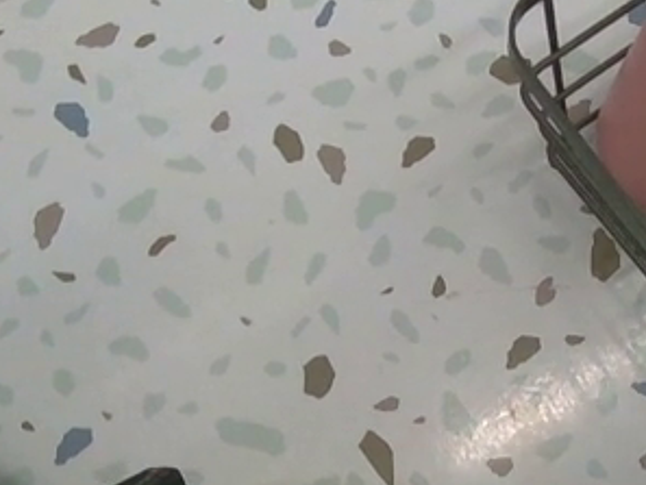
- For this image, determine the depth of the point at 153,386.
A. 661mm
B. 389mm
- B. 389mm
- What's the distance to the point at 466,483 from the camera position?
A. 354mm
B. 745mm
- A. 354mm
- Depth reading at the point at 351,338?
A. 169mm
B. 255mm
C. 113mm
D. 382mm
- D. 382mm
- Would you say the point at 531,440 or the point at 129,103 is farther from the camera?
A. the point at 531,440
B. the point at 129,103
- B. the point at 129,103
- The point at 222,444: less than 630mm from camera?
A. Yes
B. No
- A. Yes
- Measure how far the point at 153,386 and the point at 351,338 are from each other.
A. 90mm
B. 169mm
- A. 90mm
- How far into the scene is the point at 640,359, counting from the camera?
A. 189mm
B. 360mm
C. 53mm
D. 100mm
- B. 360mm
